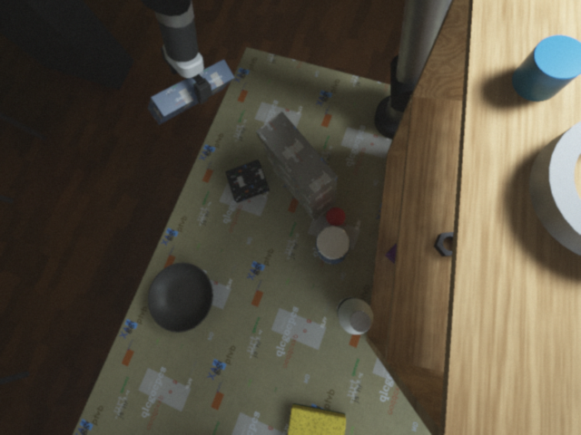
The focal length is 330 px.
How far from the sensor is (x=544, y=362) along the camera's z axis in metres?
0.23

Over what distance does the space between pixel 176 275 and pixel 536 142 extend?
0.70m

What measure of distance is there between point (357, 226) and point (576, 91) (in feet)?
1.66

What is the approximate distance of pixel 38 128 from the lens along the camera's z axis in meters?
1.86

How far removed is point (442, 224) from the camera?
48.6cm

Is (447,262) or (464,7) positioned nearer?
(464,7)

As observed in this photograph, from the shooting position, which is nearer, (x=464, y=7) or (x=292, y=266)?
(x=464, y=7)

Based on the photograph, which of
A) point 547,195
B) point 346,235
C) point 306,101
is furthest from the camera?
point 306,101

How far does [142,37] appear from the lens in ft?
6.26

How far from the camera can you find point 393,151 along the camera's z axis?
2.438 feet

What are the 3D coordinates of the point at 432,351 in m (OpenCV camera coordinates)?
(0.194, 0.183, 0.452)

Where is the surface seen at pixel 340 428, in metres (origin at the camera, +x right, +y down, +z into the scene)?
(0.098, 0.409, 0.643)

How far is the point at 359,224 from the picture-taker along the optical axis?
749 mm

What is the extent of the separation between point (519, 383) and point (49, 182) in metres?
2.15

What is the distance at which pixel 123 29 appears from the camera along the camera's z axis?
1.94 meters

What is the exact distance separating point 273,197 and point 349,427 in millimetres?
510

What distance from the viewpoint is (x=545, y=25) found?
0.28 metres

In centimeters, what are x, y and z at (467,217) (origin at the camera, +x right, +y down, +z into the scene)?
(13.5, 0.0, 25.3)

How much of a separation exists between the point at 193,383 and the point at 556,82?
2.539ft

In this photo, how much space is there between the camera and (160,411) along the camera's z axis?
0.71 metres

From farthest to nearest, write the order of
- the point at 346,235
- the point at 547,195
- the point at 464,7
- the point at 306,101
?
the point at 306,101, the point at 346,235, the point at 464,7, the point at 547,195

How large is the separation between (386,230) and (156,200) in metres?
1.31

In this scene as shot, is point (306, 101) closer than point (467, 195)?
No
